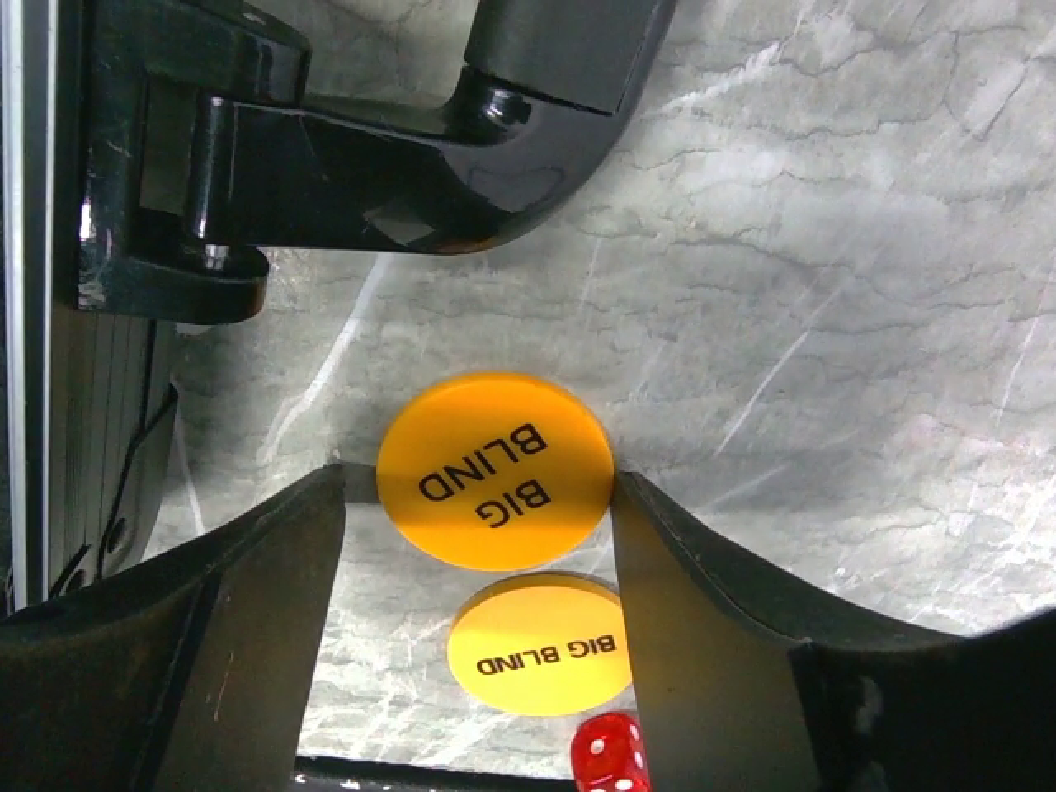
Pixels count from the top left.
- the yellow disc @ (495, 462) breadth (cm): 4.8
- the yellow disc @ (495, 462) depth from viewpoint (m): 0.146
